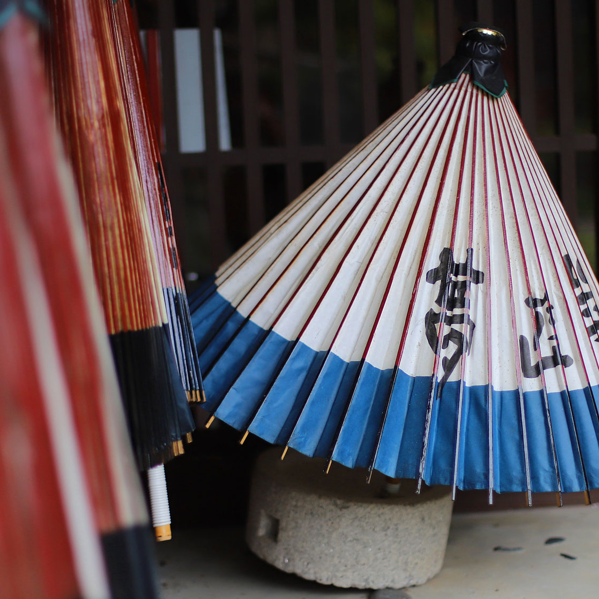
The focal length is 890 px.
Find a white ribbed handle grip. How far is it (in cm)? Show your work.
Location: (159, 502)
Opposite edges: (155, 466), (162, 539)
Span in the image = sqrt((162 - 155)^2 + (539 - 466)^2) = 73 px
Real span ≈ 7.8 cm
Depth = focal length * real span / span in the image = 890 * 7.8 / 73 = 95.1 cm
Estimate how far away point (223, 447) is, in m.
1.67
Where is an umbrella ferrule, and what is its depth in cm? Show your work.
Location: (476, 60)
Opposite edges: (437, 87), (498, 30)
Span in the image = sqrt((498 - 437)^2 + (87 - 30)^2) = 83 px
Real span ≈ 11.4 cm
Depth = focal length * real span / span in the image = 890 * 11.4 / 83 = 122.2 cm
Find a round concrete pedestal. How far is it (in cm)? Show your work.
Location: (344, 524)
Opposite edges: (251, 501), (444, 548)
Span in the image = sqrt((444 - 251)^2 + (548 - 501)^2) = 199 px
Real span ≈ 29.2 cm
Depth = focal length * real span / span in the image = 890 * 29.2 / 199 = 130.6 cm
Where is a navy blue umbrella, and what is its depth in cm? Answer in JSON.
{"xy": [431, 309], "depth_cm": 110.0}
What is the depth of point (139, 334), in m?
0.85
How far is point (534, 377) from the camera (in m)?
1.10
